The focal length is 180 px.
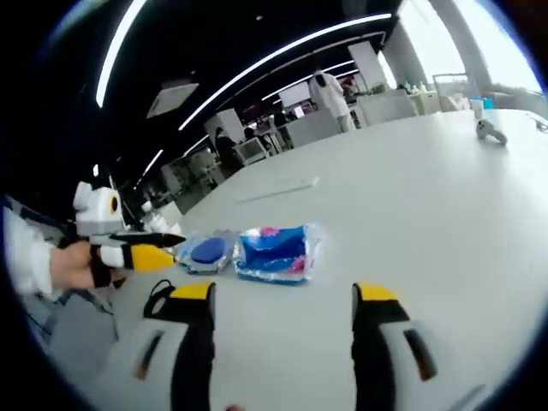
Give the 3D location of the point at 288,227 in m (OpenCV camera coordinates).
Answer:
(0.016, 0.039, 0.330)

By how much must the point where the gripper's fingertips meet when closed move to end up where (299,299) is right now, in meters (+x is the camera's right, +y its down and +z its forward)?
(0.010, 0.051, 0.057)

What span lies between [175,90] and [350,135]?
313.4 cm

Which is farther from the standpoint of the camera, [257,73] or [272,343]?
[257,73]

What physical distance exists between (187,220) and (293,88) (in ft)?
10.11

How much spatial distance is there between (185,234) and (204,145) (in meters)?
5.85

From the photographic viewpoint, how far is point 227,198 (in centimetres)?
73.5

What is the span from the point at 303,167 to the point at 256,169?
41.0cm

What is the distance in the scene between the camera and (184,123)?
4.54m

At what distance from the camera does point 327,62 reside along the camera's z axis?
3953 mm

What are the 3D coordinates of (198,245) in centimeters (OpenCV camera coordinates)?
(-20.8, 10.0, 41.4)

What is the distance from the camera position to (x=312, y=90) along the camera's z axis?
7.134 ft

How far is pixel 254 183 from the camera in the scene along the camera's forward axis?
2.371 ft

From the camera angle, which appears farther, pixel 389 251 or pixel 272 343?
pixel 389 251

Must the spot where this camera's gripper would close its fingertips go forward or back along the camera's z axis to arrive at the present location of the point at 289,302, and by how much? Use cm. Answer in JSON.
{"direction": "forward", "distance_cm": 5.8}

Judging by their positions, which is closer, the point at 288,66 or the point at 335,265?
the point at 335,265

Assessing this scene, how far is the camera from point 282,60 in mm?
3649

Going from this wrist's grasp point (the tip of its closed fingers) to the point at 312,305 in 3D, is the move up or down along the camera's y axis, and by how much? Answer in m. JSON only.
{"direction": "down", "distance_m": 0.052}

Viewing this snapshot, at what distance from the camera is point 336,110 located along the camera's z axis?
2093mm

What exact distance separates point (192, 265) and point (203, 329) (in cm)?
33.9

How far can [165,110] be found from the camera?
275.3cm

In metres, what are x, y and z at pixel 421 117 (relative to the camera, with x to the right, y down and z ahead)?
(0.678, -0.423, 0.581)

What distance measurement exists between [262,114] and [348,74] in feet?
10.51

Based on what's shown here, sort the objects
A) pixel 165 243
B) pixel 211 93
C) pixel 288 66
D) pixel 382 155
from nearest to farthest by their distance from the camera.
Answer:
pixel 165 243 < pixel 382 155 < pixel 211 93 < pixel 288 66

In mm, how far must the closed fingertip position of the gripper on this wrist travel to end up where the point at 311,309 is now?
70

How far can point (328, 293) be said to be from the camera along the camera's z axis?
0.574 feet

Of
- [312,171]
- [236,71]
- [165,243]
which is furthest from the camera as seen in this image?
[236,71]
